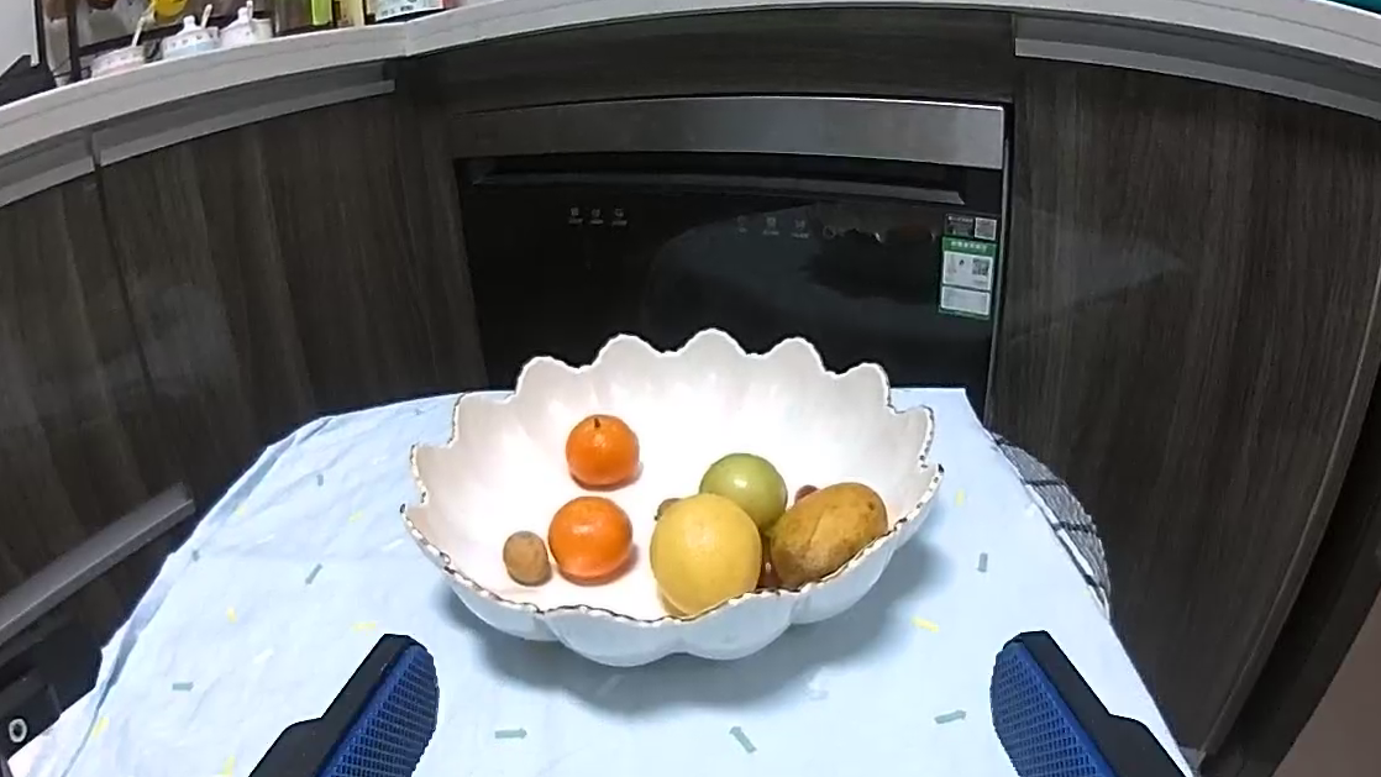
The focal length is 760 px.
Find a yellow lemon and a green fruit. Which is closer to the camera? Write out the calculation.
Yellow lemon: pixel (705, 554), depth ≈ 34.8 cm
Green fruit: pixel (742, 482), depth ≈ 40.0 cm
Compare the depths: 34.8 < 40.0
Closer to the camera: yellow lemon
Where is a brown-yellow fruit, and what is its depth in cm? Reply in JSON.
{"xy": [826, 531], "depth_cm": 35.8}
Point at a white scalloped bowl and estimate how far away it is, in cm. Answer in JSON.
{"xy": [481, 467], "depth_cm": 44.7}
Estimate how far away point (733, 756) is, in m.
0.299
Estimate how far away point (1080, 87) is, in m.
0.475
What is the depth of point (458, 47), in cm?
71.2
